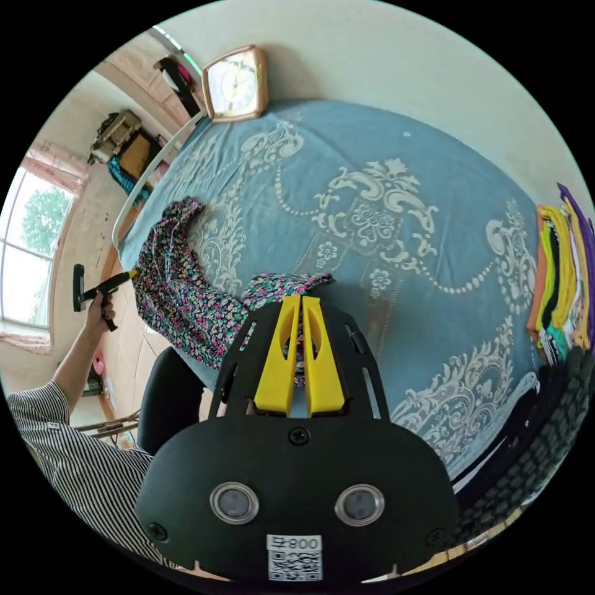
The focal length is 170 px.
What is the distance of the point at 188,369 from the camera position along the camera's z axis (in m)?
0.355

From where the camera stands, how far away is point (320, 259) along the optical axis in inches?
11.10

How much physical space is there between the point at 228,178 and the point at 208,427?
0.513 m

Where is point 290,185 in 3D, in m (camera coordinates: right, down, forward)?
(-0.019, -0.245, 0.313)

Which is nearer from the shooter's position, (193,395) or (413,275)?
(413,275)

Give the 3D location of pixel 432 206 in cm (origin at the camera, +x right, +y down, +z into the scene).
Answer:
(24.5, -17.9, 23.6)

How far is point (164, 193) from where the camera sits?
17.87 inches

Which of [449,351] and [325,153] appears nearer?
[449,351]

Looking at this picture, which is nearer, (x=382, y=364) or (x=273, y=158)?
(x=382, y=364)

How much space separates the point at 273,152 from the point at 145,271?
45.8 cm

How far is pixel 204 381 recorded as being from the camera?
1.074 feet

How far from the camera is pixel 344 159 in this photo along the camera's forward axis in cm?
28.6

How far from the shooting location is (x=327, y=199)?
0.289 m

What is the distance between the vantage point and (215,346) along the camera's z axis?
29.7 centimetres

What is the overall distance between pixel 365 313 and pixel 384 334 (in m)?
0.044

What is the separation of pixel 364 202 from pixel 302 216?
0.387ft

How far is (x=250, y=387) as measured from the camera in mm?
63

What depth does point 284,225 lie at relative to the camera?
307 mm

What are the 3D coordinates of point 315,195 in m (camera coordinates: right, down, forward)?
(0.031, -0.206, 0.296)

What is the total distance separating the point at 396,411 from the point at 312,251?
300 millimetres

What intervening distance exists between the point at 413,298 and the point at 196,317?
390 mm
